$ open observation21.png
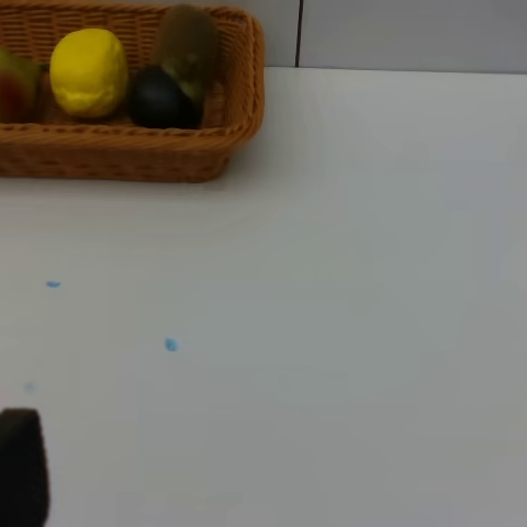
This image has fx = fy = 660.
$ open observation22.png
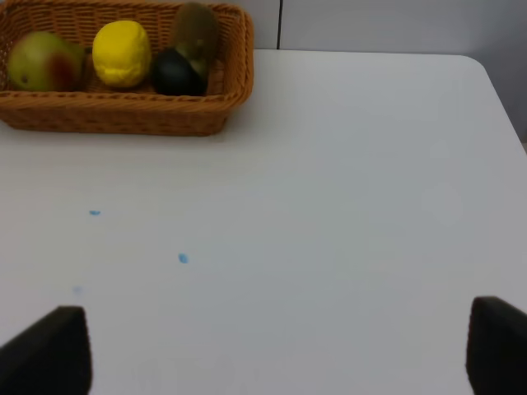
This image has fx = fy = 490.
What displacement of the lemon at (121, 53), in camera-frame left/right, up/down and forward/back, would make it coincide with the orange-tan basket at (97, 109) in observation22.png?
Left: 0.8cm / down: 6.9cm / back: 5.3cm.

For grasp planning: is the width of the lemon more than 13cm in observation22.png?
No.

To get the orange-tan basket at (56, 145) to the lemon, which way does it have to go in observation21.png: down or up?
Up.

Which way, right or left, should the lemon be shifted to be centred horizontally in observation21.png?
Right.

